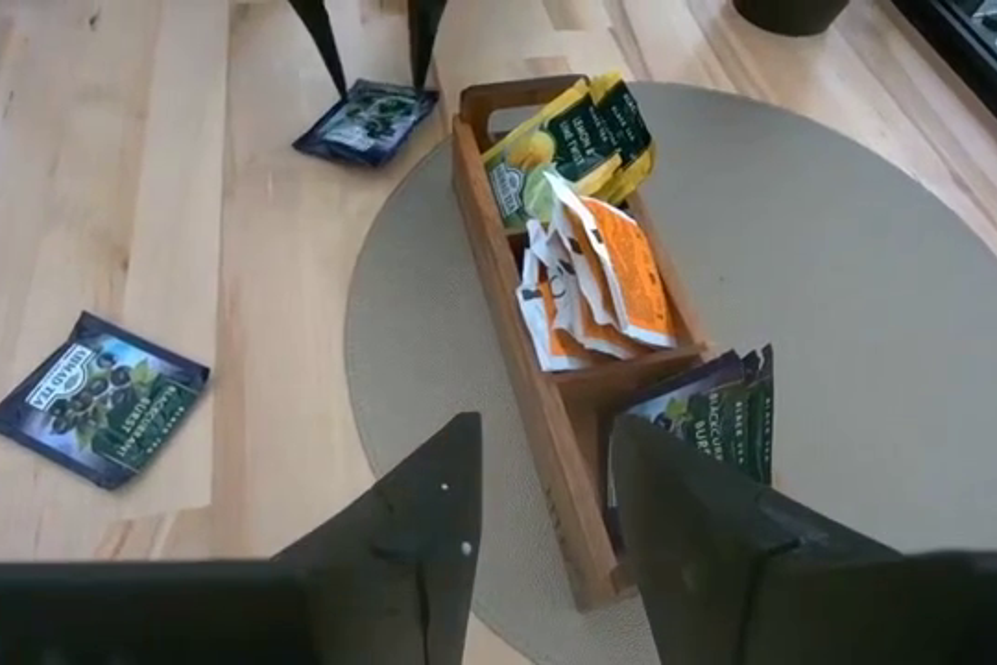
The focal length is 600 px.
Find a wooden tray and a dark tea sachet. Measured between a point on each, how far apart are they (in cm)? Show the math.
Wooden tray: at (564, 399), depth ~ 25.1 cm
Dark tea sachet: at (100, 405), depth ~ 26.9 cm
Difference in the image plane ~ 20.8 cm
Depth difference = 26.9 - 25.1 = 1.8 cm
Straight-line distance = sqrt(difference in the image plane**2 + depth difference**2) = sqrt(20.8**2 + 1.8**2) = 20.9 cm
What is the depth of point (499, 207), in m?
0.31
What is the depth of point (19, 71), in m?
0.38
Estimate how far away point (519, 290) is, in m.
0.25
